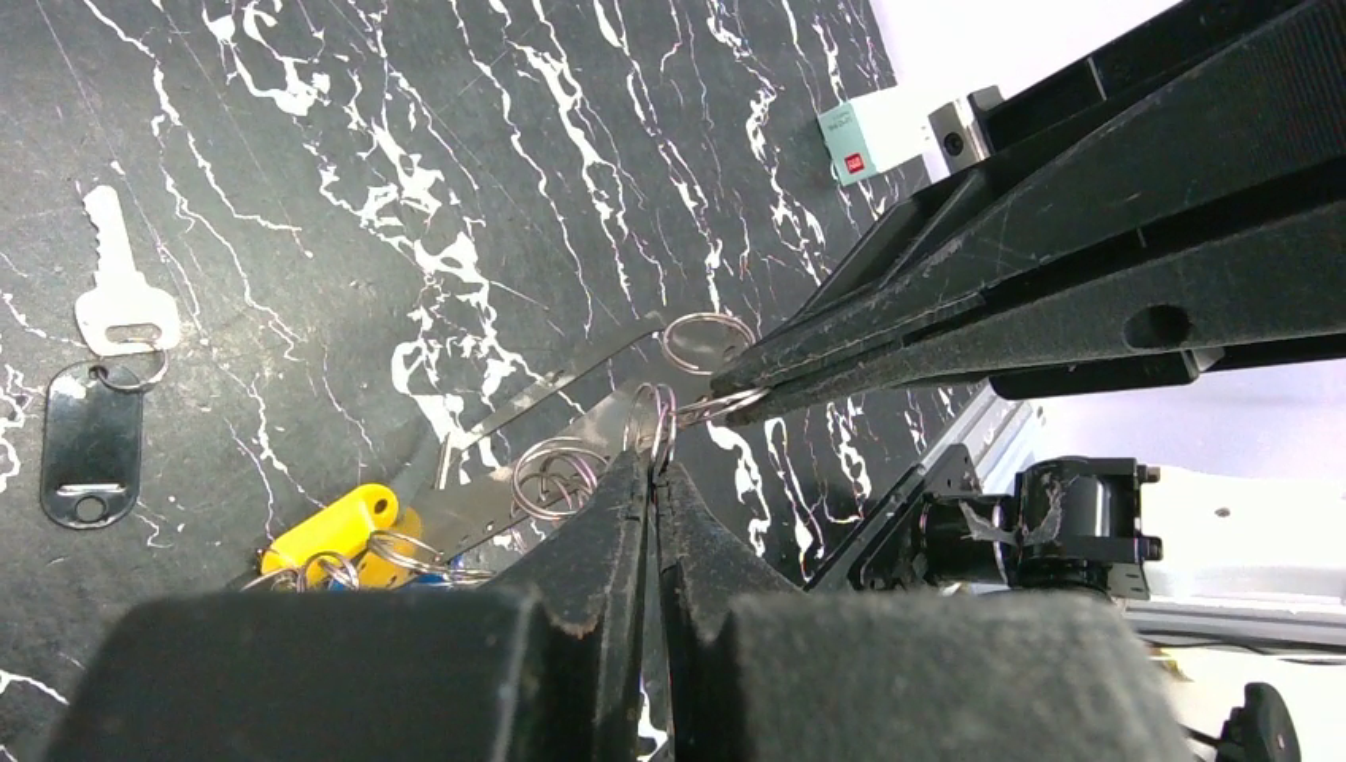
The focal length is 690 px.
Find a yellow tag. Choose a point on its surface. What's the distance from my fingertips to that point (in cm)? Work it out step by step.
Where the fingertips would meet: at (649, 469), depth ≈ 14.9 cm
Yellow tag: at (334, 531), depth ≈ 23.0 cm
Ahead = object depth - fingertip depth = 23.0 - 14.9 = 8.1 cm
Right of the fingertips ≈ -10.8 cm
Down from the fingertips ≈ 3.1 cm
Total distance = √(ahead² + right² + down²) = √(8.1² + (-10.8)² + 3.1²) = 13.9 cm
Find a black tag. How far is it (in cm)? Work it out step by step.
Location: (96, 413)
Edges: (87, 527), (97, 362)
Apparent size = √((97 - 87)² + (527 - 362)²) = 165 px
Physical size ≈ 4.8 cm
Distance from the camera = focal length · physical size / apparent size = 690 · 4.8 / 165 = 20.1 cm
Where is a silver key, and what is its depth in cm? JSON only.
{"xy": [124, 308], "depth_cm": 20.7}
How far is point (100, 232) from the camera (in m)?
0.207
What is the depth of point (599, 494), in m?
0.115
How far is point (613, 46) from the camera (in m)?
0.373
